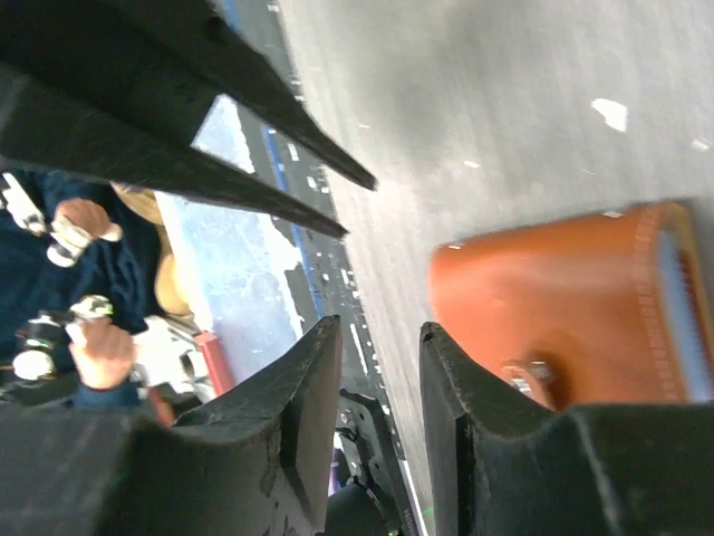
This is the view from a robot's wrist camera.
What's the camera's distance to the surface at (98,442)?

3.4 centimeters

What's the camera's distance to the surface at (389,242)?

26.8 centimeters

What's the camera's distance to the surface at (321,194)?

32.0 centimeters

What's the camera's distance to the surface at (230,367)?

72.9 centimeters

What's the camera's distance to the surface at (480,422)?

6.8 centimeters

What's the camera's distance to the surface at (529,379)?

16.4 centimeters

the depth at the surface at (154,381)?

103.2 centimeters

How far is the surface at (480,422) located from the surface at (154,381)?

108.1 centimeters

